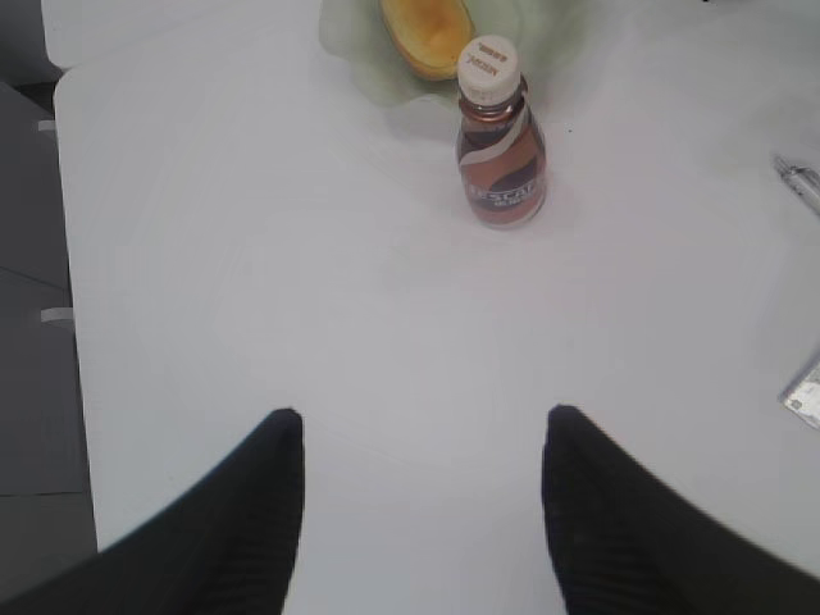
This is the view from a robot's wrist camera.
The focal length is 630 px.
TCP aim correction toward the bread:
1 centimeter right, 8 centimeters up
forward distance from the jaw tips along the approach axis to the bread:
39 centimeters
